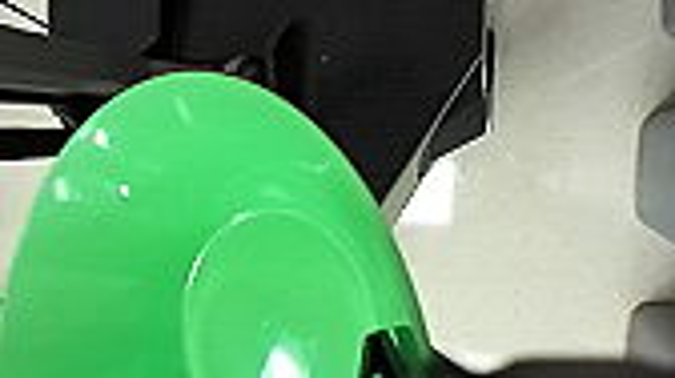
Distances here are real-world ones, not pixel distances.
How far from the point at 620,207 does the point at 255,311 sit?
678 mm

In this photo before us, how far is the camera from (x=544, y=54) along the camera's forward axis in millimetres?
613

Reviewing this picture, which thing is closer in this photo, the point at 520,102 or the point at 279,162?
the point at 279,162

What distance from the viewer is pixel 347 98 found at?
0.411 m

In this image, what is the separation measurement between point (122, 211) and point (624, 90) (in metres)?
0.725

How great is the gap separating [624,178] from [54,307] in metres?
0.757

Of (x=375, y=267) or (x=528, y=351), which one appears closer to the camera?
(x=375, y=267)

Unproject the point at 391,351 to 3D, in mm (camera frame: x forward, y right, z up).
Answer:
(104, 16, -47)

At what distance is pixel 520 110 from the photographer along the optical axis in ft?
2.092

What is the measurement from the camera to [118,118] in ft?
0.540

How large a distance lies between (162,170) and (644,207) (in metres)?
0.699

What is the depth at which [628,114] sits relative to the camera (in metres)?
0.591

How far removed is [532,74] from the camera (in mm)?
623

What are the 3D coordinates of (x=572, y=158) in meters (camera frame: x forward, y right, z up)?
(0.625, 0.406, 0.052)

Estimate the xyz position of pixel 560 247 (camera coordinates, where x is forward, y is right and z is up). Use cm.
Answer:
(65.1, 40.2, -10.5)

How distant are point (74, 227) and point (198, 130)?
0.082m

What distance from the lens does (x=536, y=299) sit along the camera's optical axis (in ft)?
2.222

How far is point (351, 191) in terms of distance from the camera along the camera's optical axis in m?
0.124

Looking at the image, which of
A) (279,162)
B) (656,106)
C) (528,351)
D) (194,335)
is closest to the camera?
(279,162)

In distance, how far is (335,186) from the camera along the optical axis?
13.3cm

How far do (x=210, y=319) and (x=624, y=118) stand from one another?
0.698 metres

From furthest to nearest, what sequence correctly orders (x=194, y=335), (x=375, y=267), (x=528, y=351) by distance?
(x=528, y=351) > (x=194, y=335) > (x=375, y=267)

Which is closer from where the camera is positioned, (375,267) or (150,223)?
(375,267)
